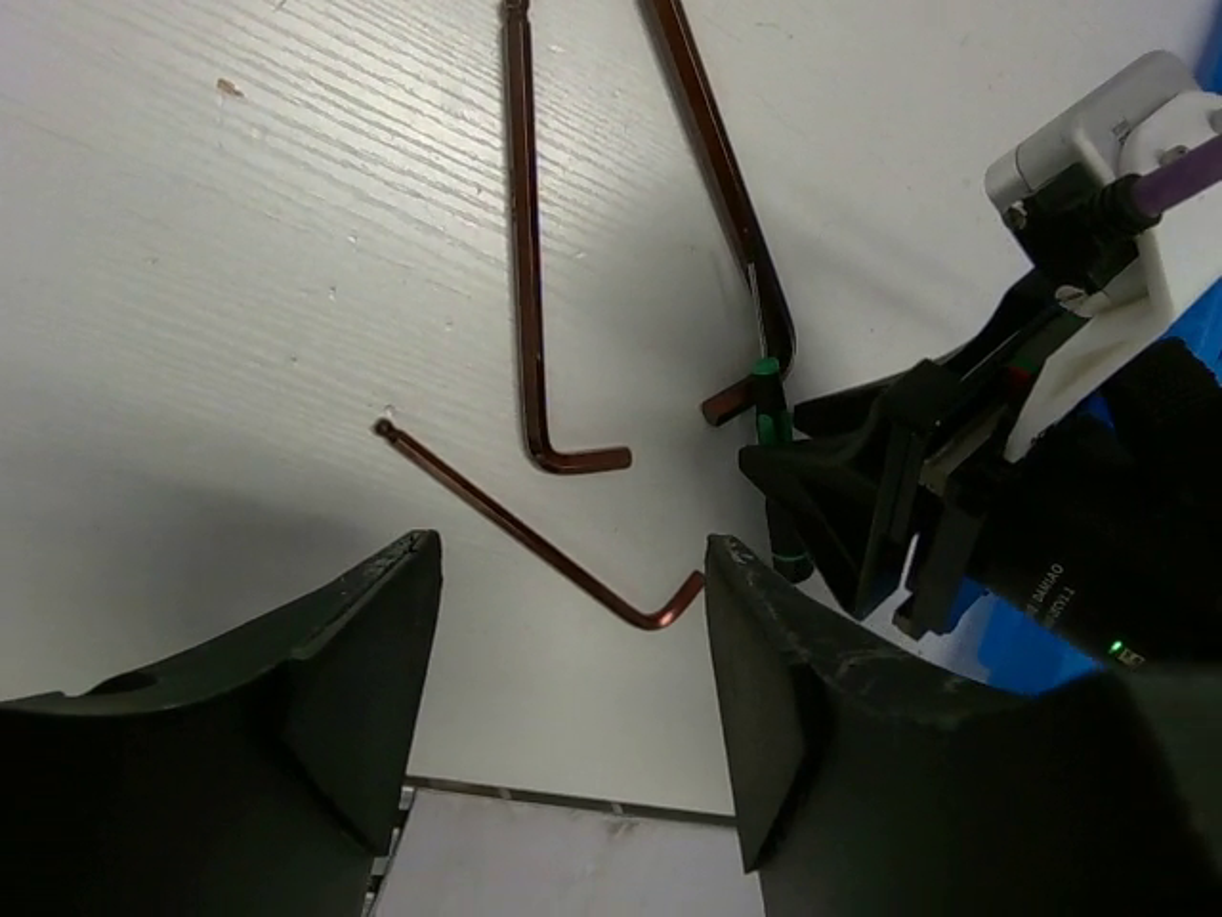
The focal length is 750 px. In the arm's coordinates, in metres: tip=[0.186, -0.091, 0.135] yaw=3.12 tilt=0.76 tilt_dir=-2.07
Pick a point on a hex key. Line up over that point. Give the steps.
Hex key: at (409, 447)
Where the gripper would land: (438, 439)
Error right in the image ≈ -0.010 m
Error up in the image ≈ -0.001 m
Image right, in the arm's axes = (cos(yaw), sin(yaw)) = (cos(3.12), sin(3.12)) = (-1.000, 0.022)
Image up, in the arm's axes = (-sin(yaw), cos(yaw)) = (-0.022, -1.000)
Move = error right · image right + error up · image up = -0.010 · (-1.000, 0.022) + (-0.001) · (-0.022, -1.000) = (0.010, 0.001) m
Goal = tip + move = (0.186, -0.091) + (0.010, 0.001) = (0.196, -0.090) m
Length of the move = √(0.010² + 0.001²) = 0.010 m
Already lined up (within 0.02 m)? 0.010 < 0.02, so yes
